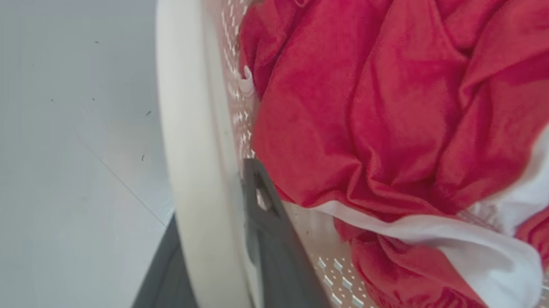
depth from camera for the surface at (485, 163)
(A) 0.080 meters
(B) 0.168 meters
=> (B)
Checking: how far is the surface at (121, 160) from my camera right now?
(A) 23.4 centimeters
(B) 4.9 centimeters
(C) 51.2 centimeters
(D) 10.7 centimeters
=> (A)
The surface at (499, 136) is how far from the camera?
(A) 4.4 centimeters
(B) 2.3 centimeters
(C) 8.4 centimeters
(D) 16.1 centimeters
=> (D)
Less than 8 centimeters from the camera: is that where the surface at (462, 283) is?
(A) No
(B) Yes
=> (A)
